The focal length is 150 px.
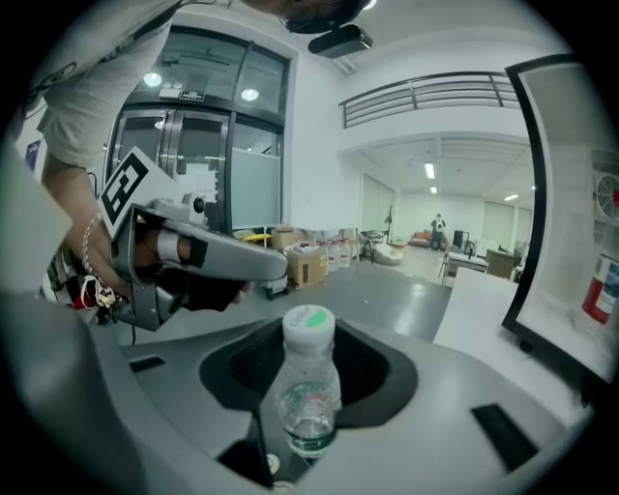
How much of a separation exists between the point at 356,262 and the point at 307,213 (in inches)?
59.53

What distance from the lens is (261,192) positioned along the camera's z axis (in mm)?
2256

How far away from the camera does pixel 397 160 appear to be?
3.364 m

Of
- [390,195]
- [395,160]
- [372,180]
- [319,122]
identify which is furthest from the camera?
[390,195]

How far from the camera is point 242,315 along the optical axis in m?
1.248

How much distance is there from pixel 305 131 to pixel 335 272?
2569mm

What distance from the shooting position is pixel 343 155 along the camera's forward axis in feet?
9.856

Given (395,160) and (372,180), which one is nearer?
(395,160)

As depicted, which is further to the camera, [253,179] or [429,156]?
[429,156]

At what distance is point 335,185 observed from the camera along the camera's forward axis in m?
3.008

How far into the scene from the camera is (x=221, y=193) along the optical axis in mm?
1792

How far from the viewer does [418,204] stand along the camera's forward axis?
5.751 m

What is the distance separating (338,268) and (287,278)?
1.064 meters

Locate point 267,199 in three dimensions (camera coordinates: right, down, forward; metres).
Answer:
(-0.780, -0.820, 2.356)

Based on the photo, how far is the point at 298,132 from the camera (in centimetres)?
210.2

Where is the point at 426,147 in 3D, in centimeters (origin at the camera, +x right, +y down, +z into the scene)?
(246.3, -218.0, 229.2)

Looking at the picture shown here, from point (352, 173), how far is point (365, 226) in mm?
1795
